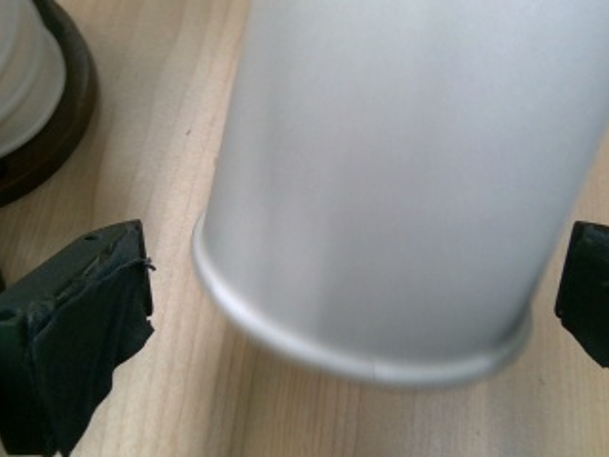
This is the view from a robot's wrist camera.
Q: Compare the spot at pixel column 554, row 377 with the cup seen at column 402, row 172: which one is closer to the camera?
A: The cup seen at column 402, row 172.
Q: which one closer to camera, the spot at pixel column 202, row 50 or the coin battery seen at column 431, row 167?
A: I don't see any coin battery in this image.
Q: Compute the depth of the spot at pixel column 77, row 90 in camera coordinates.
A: ~16.7 centimeters.
